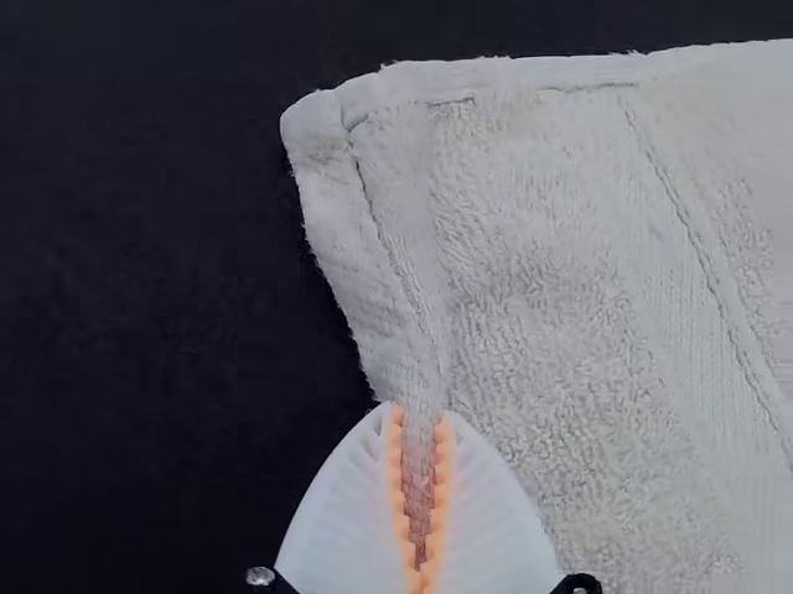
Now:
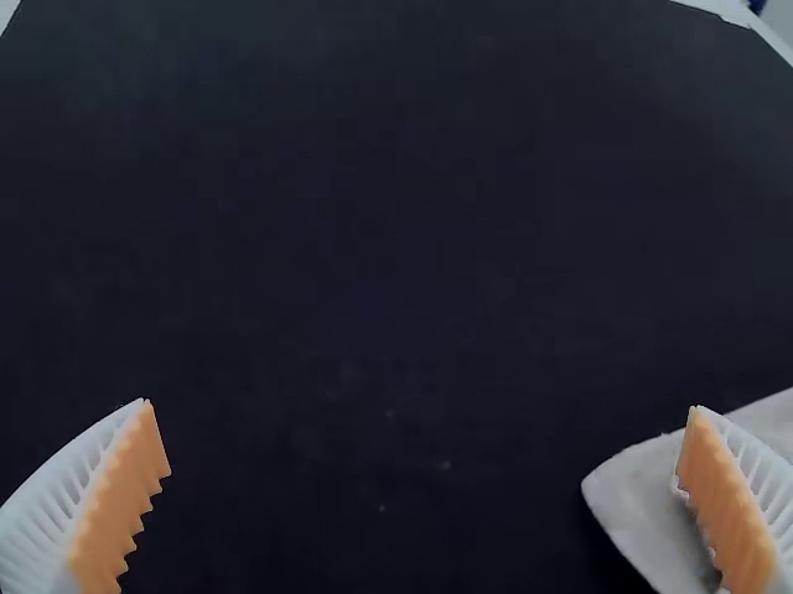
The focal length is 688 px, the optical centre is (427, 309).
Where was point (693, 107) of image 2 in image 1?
out of view
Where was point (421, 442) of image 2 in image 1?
out of view
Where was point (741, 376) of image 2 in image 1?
out of view
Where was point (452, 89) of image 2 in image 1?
out of view
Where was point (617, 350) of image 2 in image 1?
out of view
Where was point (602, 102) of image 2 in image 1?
out of view
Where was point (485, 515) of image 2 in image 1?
out of view
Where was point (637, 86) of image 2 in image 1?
out of view
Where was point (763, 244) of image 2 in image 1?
out of view
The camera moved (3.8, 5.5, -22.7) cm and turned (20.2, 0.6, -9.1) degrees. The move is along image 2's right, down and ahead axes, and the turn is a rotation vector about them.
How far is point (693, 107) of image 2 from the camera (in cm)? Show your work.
Match in image 1: out of view, so can't triangulate
Depth by eye ≈ 59.4 cm
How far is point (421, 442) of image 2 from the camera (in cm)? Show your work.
Match in image 1: out of view, so can't triangulate
Depth by eye ≈ 29.8 cm
